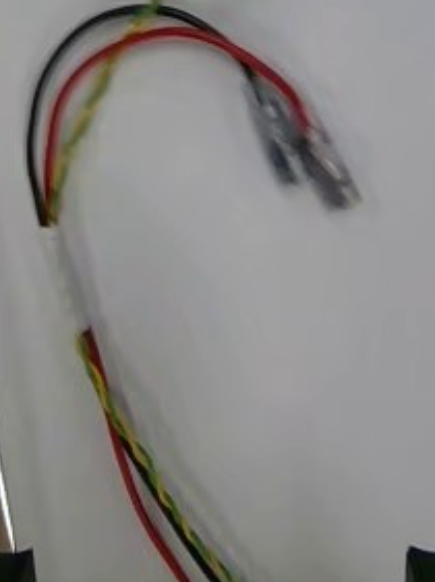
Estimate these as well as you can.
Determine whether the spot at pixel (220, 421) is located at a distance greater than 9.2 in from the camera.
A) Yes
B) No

B) No

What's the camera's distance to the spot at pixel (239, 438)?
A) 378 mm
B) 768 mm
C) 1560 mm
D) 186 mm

D) 186 mm

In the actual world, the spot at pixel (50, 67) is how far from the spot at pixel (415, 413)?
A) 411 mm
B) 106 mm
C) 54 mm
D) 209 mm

B) 106 mm

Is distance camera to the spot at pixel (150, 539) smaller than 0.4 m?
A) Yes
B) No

A) Yes

